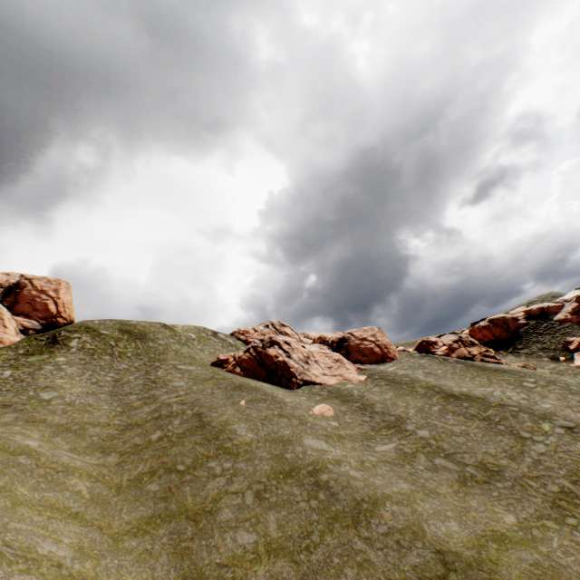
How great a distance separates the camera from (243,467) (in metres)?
16.2

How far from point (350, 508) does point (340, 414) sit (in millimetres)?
11540

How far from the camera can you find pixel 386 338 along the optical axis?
42406 millimetres

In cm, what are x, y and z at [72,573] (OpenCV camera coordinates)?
(-706, 921, 943)

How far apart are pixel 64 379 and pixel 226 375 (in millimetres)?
15118

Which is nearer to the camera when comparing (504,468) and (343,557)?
(343,557)

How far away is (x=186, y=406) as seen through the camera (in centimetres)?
2375

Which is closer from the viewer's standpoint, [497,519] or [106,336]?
[497,519]

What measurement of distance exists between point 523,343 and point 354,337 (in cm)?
2861

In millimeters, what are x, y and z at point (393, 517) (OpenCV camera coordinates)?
(4710, 10305, 13164)

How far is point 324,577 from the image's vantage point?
1066 cm

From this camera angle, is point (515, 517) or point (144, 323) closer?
point (515, 517)

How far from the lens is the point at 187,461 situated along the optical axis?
1683 centimetres

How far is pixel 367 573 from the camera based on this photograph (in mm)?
10797

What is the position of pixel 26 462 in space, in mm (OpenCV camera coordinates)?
(-12426, 8148, 13688)

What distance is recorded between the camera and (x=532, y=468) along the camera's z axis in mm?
17156

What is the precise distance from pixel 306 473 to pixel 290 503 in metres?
2.16

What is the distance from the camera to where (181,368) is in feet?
111

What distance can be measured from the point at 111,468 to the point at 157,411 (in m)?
6.74

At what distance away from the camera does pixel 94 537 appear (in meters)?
11.4

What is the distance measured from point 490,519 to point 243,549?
37.9 feet

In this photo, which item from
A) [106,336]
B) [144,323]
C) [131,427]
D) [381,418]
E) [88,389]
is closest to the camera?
[131,427]

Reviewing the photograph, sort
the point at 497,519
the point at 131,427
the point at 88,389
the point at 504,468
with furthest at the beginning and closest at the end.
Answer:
the point at 88,389
the point at 131,427
the point at 504,468
the point at 497,519
